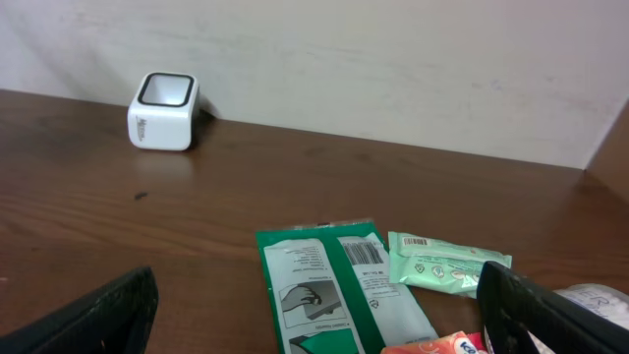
How much larger is the depth of pixel (598, 51) than that of pixel (472, 253)? Use centimeters. Reply in plain English.
Answer:
Along the optical axis, pixel (598, 51) is offset behind pixel (472, 253) by 20.0 cm.
distance from camera to pixel (497, 154)? Use centimeters. Reply in plain English.
Answer:
Pixel (497, 154) is at a depth of 63.4 cm.
From the viewpoint of this shot, is pixel (243, 130) under 70 cm away? Write 1 for yes and 0 for no.
Answer:
1
Seen from the camera, which is farther off, pixel (48, 227) or pixel (357, 94)? Reply in plain English.
Answer:
Between pixel (48, 227) and pixel (357, 94), the object deeper in the scene is pixel (357, 94).
What's the distance from my viewpoint to pixel (513, 86)? Use centimeters. Reply in plain English.
Answer:
The depth at pixel (513, 86) is 56.6 cm.
how far away is pixel (472, 253) from pixel (513, 86)
Use centimeters. Reply in plain English.
Answer:
The Euclidean distance from pixel (513, 86) to pixel (472, 253) measures 38.8 cm.
